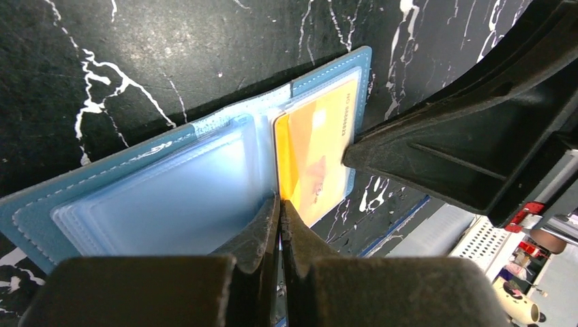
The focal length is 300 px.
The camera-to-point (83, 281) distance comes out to 3.2 cm.
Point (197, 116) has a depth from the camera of 10.7 cm.
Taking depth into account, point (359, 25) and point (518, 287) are 351.4 cm apart.
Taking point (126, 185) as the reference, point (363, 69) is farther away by 5.7 cm.
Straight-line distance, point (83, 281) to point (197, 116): 8.1 cm.
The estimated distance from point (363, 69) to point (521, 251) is 373.4 cm.
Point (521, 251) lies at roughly 291.6 cm from the camera.
